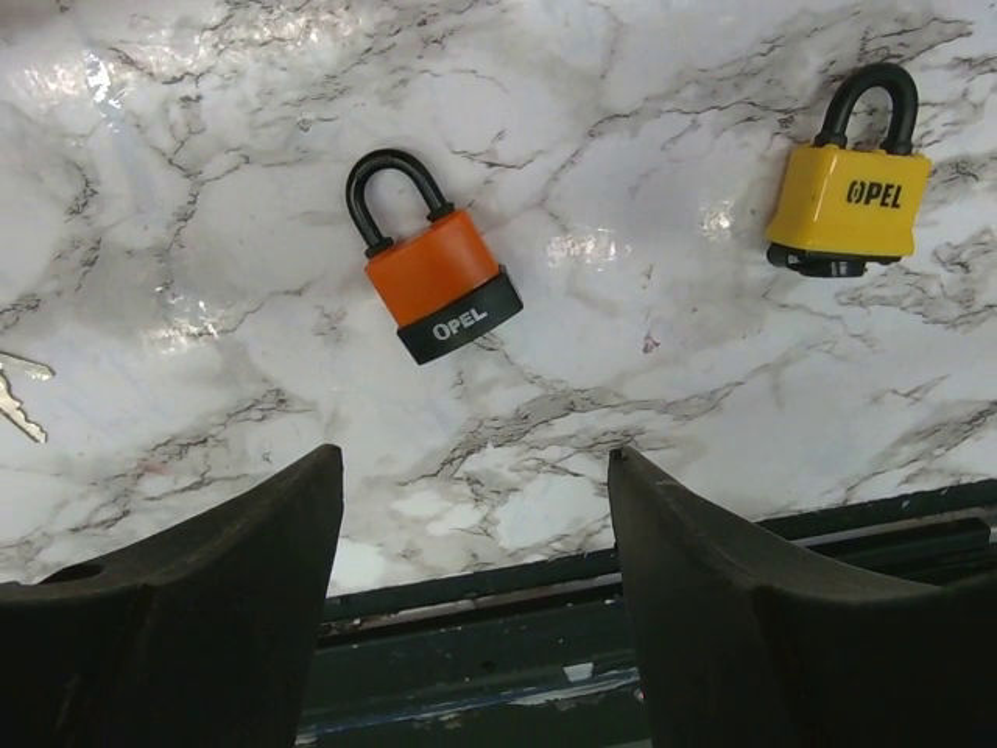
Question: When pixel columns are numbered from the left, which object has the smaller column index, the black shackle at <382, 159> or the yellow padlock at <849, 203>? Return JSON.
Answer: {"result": "the black shackle"}

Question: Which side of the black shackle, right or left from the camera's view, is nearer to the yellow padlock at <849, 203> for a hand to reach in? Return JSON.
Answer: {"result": "right"}

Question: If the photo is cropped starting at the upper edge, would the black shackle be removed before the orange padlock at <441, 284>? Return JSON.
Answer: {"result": "yes"}

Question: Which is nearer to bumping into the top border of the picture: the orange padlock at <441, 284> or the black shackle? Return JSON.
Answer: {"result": "the black shackle"}

